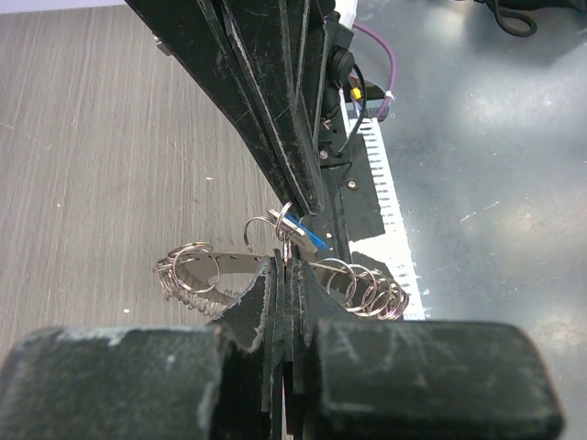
Depth estimate for pixel (359, 191), please. Answer in centimeters.
45
Find the distance between pixel (26, 130) and the camera. Answer in centimeters.
50
In the actual world, pixel (359, 191) is how far from pixel (185, 198)? Answer in centimeters.
22
What's the distance to pixel (185, 198) from the camera position? Answer in centimeters.
46
How far is pixel (492, 27) to pixel (545, 331)? Answer in centimeters.
46
How much is the distance from pixel (477, 147) to pixel (26, 130)? Answer in centimeters.
62
Find the depth of pixel (492, 27). Answer in centimeters.
55
How far off is pixel (477, 147) from whoever took this picture? Answer in centimeters.
47
